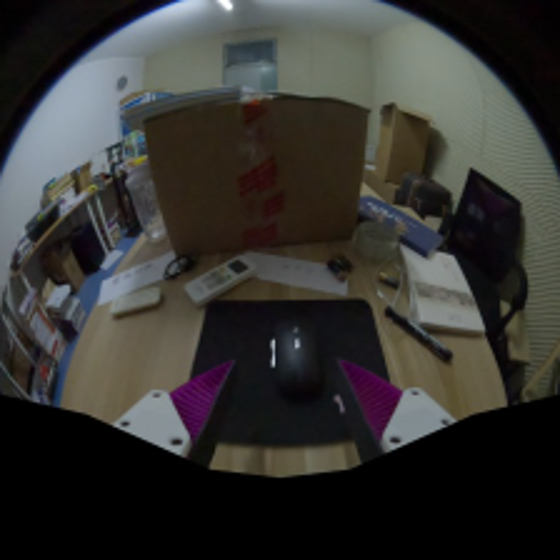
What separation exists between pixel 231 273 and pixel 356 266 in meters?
0.247

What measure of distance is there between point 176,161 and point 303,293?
1.071ft

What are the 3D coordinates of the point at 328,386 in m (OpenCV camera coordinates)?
(0.060, 0.133, 0.245)

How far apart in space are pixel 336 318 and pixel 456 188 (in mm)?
1918

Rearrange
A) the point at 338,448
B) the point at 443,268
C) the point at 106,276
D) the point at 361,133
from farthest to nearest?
the point at 106,276
the point at 443,268
the point at 361,133
the point at 338,448

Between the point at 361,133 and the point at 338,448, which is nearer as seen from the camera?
the point at 338,448

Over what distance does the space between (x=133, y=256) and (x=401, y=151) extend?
2.162 metres

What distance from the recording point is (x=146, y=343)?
11.36 inches

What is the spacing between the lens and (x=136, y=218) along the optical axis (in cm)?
209.0

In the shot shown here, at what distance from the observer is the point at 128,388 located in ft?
0.742

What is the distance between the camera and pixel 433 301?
1.063 feet

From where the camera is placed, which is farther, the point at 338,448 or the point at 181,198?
the point at 181,198

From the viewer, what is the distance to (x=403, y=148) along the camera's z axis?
1512 millimetres

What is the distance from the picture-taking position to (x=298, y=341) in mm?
254

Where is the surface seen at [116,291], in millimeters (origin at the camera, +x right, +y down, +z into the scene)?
(-358, 26, 376)

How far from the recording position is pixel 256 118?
0.943ft

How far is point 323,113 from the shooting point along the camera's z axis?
0.295 m

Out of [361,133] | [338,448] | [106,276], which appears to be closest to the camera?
[338,448]

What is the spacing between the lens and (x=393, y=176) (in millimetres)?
1732

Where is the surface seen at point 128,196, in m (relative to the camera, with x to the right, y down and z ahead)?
(-1.724, -0.945, 1.899)

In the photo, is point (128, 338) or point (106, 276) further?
point (106, 276)

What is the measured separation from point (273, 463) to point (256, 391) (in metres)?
0.097

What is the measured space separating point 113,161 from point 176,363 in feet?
8.475
